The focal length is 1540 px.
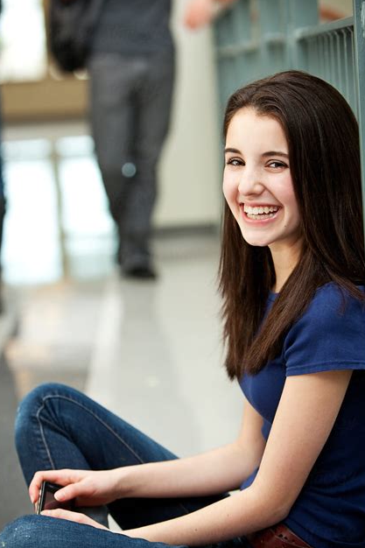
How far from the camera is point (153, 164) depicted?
663 centimetres

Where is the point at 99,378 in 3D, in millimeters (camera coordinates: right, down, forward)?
(-234, 294, 4347)

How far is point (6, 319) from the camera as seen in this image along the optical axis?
5.61 m

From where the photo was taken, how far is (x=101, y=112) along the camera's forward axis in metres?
6.47

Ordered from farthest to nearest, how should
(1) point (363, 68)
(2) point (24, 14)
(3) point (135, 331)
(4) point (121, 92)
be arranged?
(2) point (24, 14) → (4) point (121, 92) → (3) point (135, 331) → (1) point (363, 68)

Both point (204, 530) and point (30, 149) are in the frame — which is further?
point (30, 149)

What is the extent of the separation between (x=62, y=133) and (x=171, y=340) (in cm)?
837

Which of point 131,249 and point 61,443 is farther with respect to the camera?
point 131,249

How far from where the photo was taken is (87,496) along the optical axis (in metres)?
2.14

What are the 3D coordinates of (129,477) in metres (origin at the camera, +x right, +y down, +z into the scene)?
(-0.07, 0.28, 2.15)

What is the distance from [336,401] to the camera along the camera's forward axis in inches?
71.7

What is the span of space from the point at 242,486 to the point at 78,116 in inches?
443

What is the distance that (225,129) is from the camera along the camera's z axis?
2.09 m

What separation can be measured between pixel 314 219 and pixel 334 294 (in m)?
0.10

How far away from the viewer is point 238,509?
1.90 meters

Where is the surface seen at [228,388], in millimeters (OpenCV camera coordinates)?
(124, 306, 4139)

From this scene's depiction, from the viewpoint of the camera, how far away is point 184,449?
3423 millimetres

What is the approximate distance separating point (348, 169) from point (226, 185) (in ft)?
0.72

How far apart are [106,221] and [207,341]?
3984 mm

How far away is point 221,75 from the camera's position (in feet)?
23.5

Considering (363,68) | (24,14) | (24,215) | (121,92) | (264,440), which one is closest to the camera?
(363,68)

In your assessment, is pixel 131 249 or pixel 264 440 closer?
pixel 264 440

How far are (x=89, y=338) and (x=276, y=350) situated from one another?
3.21m
